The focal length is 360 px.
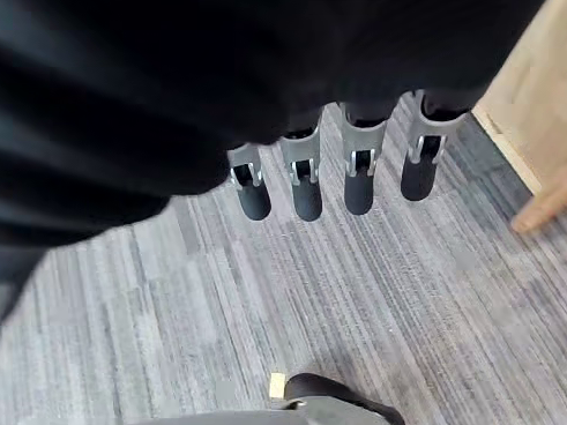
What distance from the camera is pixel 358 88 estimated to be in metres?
0.081

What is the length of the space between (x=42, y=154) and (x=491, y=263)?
0.596 m

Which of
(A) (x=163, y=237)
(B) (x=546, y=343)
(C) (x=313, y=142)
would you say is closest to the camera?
(C) (x=313, y=142)

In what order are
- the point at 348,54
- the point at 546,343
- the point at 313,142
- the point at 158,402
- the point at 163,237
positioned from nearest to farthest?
the point at 348,54
the point at 313,142
the point at 546,343
the point at 158,402
the point at 163,237

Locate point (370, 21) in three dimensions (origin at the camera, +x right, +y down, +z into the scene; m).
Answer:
(0.015, -0.032, 0.066)

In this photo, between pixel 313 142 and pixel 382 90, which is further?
pixel 313 142

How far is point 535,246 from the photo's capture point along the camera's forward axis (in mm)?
532

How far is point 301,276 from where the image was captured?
59.2 cm

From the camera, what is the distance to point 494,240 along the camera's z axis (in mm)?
544

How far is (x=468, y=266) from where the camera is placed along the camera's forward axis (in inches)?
21.34

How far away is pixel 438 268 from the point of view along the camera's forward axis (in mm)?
550

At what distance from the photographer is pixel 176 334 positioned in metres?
0.609

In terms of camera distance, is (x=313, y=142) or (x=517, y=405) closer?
(x=313, y=142)

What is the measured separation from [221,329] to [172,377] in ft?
0.368

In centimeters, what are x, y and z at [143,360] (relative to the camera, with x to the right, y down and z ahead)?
(-23.9, 25.4, 60.6)

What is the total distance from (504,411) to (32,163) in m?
0.616

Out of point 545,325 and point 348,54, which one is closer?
point 348,54

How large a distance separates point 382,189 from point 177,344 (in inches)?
16.95

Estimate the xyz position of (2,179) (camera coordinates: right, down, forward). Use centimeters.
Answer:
(-4.7, -0.5, 6.3)

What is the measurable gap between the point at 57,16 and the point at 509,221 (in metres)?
0.621

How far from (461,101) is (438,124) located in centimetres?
2.4

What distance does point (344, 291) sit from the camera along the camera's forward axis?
57.0 centimetres

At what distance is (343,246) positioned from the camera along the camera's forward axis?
59.0 cm
